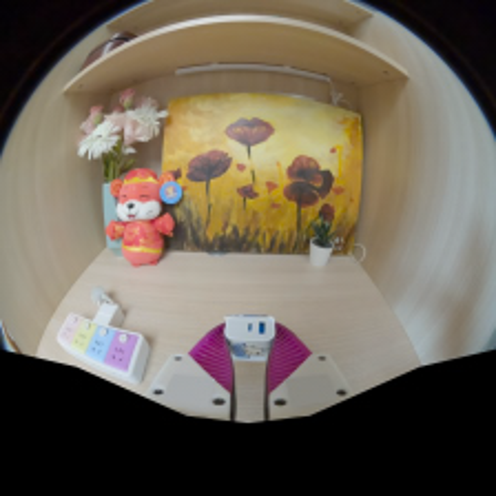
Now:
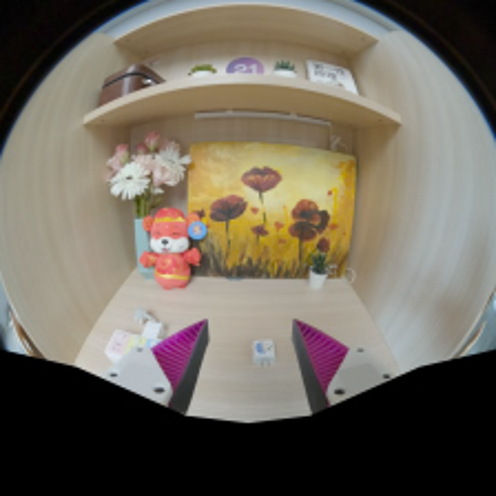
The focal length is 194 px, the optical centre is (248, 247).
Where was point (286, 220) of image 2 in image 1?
[281, 179]
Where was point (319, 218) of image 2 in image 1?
[322, 179]
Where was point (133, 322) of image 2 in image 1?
[92, 304]
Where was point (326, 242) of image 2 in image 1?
[330, 209]
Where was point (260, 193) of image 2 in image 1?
[248, 147]
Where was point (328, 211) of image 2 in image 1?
[332, 171]
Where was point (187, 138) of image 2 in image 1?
[166, 95]
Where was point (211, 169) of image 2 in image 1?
[190, 123]
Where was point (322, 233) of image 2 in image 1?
[325, 198]
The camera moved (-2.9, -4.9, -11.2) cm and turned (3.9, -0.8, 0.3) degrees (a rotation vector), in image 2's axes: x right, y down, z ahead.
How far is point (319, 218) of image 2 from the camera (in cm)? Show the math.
Same point in image 1: (322, 179)
Lens distortion: too large to triangulate
Estimated depth ≈ 54.4 cm
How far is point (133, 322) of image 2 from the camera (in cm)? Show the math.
Same point in image 1: (92, 304)
Lens distortion: too large to triangulate
Estimated depth ≈ 40.5 cm
